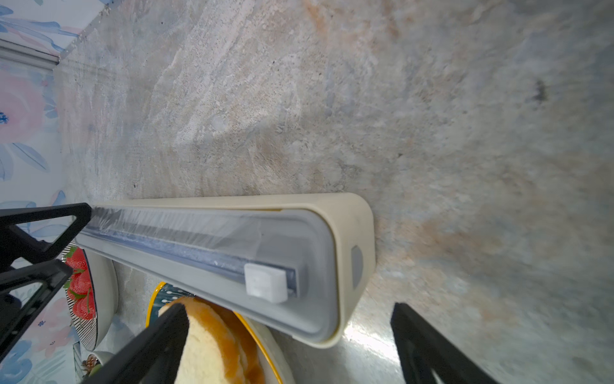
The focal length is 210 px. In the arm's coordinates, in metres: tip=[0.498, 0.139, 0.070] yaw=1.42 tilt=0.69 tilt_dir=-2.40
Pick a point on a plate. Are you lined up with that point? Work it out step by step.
Plate: at (271, 354)
Where the gripper would land if lowered vertically: (295, 314)
Gap right in the picture ~ -0.033 m
Gap up in the picture ~ -0.048 m
Picture right, in the arm's axes = (cos(yaw), sin(yaw)) = (cos(1.42), sin(1.42)) = (0.150, 0.989)
Picture up, in the arm's axes = (-sin(yaw), cos(yaw)) = (-0.989, 0.150)
Move = gap right * picture right + gap up * picture up = -0.033 * (0.150, 0.989) + (-0.048) * (-0.989, 0.150) = (0.043, -0.040) m
Target = tip + move = (0.498, 0.139) + (0.043, -0.040) = (0.541, 0.099) m
Length of the move = sqrt(0.043**2 + (-0.040)**2) = 0.059 m
Lined up (within 0.02 m)? 0.059 >= 0.02, so no
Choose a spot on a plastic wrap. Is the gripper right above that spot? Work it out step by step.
Plastic wrap: at (209, 239)
Where the gripper would land if lowered vertically: (295, 314)
Gap right in the picture ~ -0.050 m
Gap up in the picture ~ 0.026 m
Picture right, in the arm's axes = (cos(yaw), sin(yaw)) = (cos(1.42), sin(1.42)) = (0.150, 0.989)
Picture up, in the arm's axes = (-sin(yaw), cos(yaw)) = (-0.989, 0.150)
Move = gap right * picture right + gap up * picture up = -0.050 * (0.150, 0.989) + 0.026 * (-0.989, 0.150) = (-0.033, -0.046) m
Target = tip + move = (0.498, 0.139) + (-0.033, -0.046) = (0.465, 0.093) m
Length of the move = sqrt((-0.033)**2 + (-0.046)**2) = 0.057 m
Lined up (within 0.02 m)? 0.057 >= 0.02, so no
